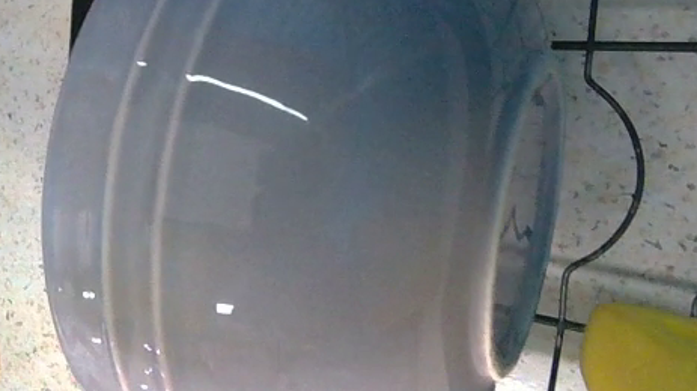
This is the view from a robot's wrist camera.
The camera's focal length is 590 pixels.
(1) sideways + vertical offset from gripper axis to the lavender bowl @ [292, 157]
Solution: 0.0 in to the right and 1.1 in up should do it.
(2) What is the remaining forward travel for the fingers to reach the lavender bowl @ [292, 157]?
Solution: Roughly 0.3 in ahead of the tips.
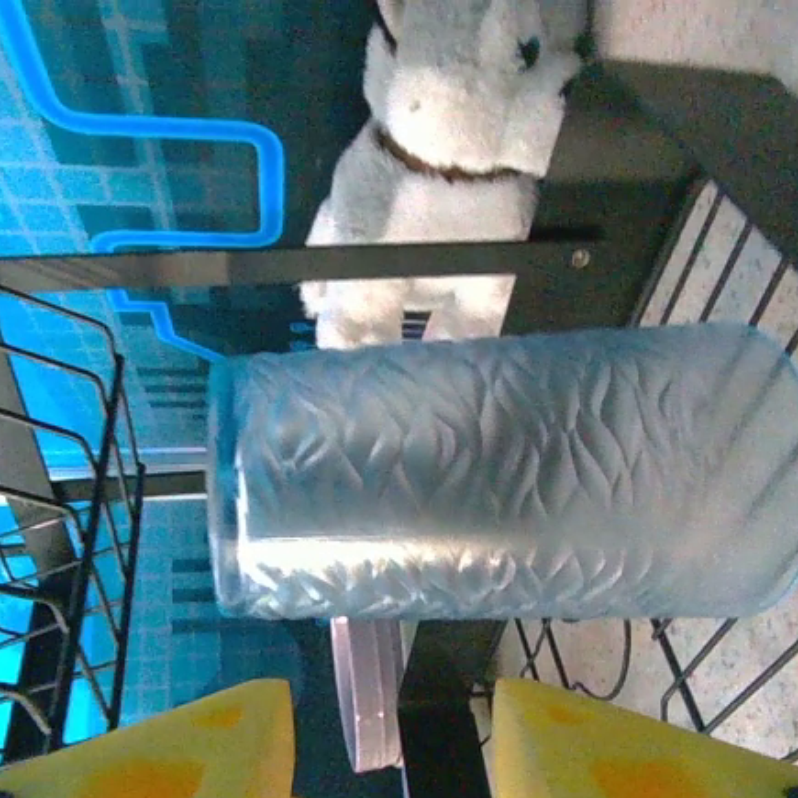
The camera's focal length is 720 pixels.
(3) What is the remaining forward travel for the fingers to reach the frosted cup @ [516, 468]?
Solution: Roughly 3.0 in ahead of the tips.
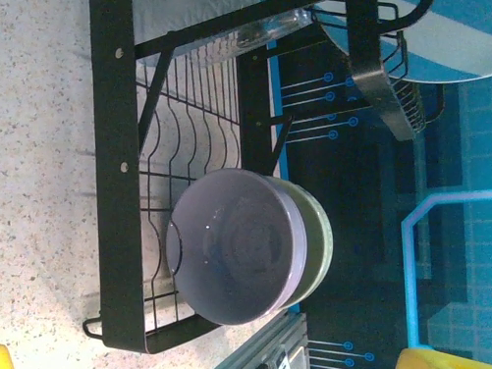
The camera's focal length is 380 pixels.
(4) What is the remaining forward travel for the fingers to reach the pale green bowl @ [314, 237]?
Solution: Roughly 11.1 in ahead of the tips.
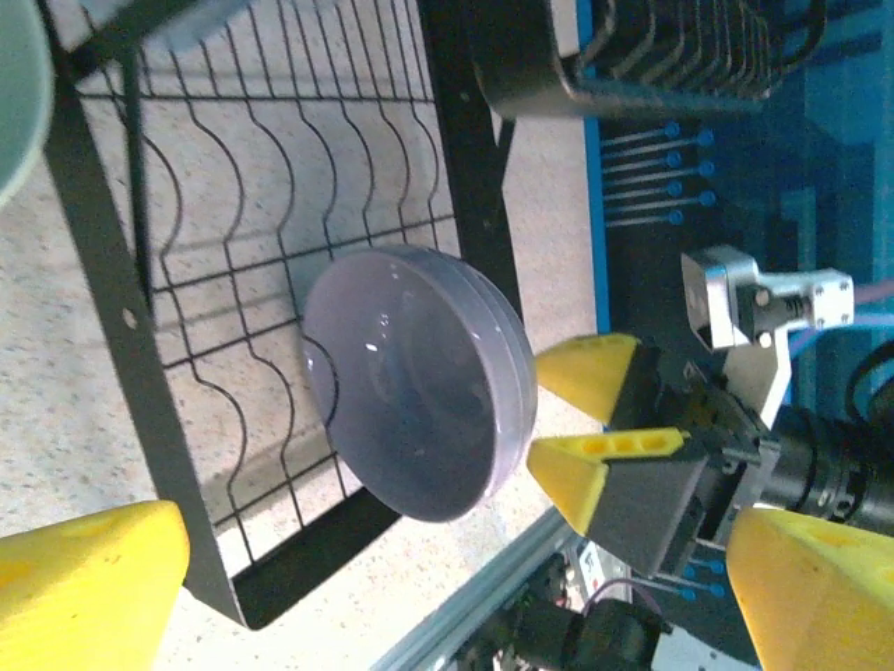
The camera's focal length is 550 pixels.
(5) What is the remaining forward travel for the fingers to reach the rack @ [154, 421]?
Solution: Roughly 4.9 in ahead of the tips.
